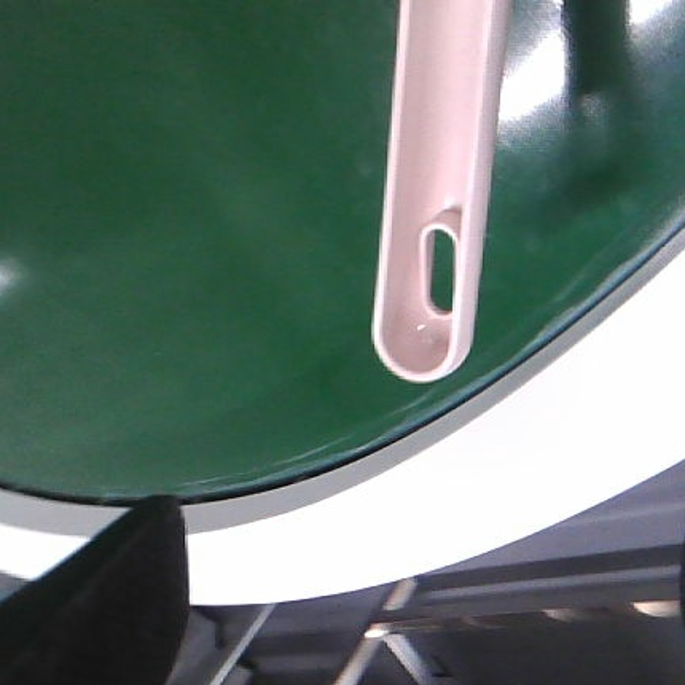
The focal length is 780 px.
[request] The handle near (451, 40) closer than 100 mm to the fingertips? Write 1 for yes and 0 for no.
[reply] 0
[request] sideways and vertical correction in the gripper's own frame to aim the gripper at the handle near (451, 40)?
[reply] right: 6 mm / up: 71 mm
